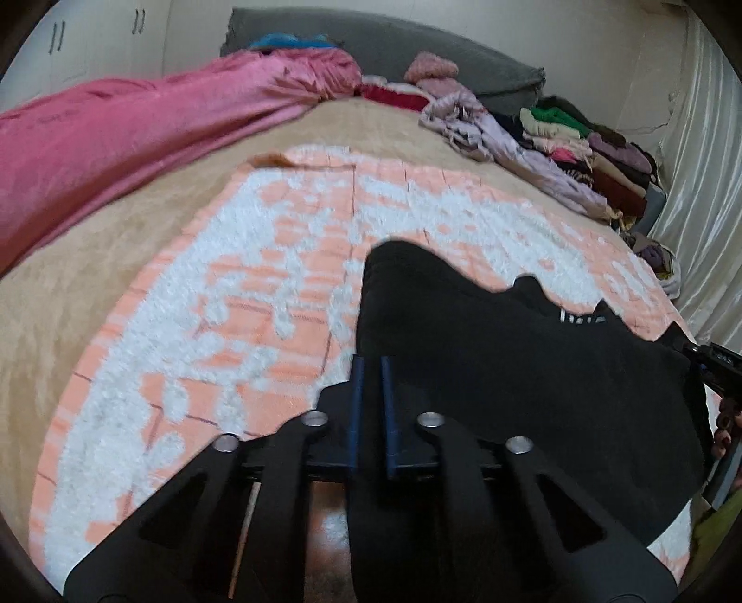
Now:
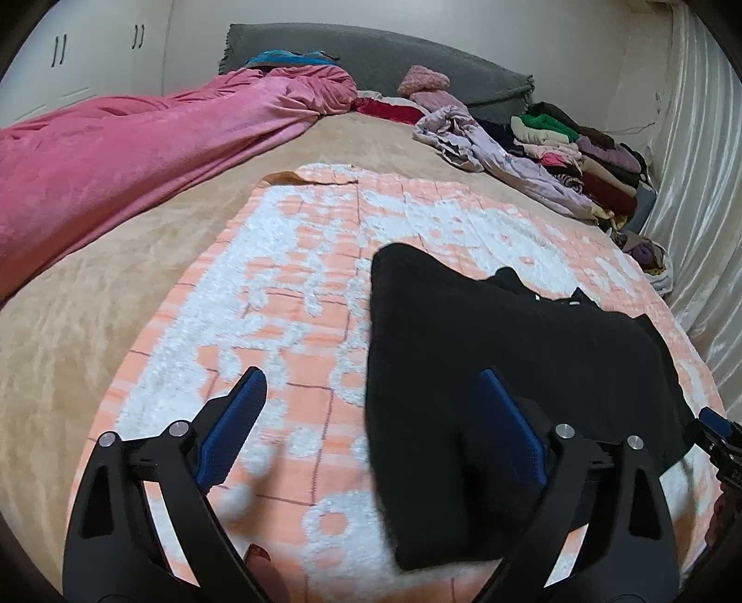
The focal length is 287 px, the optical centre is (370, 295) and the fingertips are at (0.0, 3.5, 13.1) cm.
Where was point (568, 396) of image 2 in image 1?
[592, 437]
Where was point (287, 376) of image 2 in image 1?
[245, 422]
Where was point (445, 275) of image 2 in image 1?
[457, 283]
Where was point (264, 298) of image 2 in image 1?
[223, 311]
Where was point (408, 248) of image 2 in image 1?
[410, 247]
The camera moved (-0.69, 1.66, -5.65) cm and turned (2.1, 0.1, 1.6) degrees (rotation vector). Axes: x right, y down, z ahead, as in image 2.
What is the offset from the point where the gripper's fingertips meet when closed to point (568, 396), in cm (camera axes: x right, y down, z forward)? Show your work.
In image 1: (592, 437)
Lens distortion: too large to triangulate
Depth ≈ 17.1 cm
Right of the camera ≈ 15.2 cm
Down from the camera ≈ 7.7 cm
From the fingertips = (right, down, depth) − fingertips = (15.2, 7.7, 17.1) − (0.0, 3.5, 13.1) = (15.2, 4.2, 4.0) cm
Would the fingertips close on that exact spot? no
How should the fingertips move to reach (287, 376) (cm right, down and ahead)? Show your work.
In image 1: (245, 422)
Lens distortion: too large to triangulate
Depth ≈ 17.5 cm
Right of the camera ≈ -5.4 cm
Down from the camera ≈ 5.3 cm
From the fingertips = (right, down, depth) − fingertips = (-5.4, 5.3, 17.5) − (0.0, 3.5, 13.1) = (-5.4, 1.8, 4.4) cm
Would the fingertips close on that exact spot? no
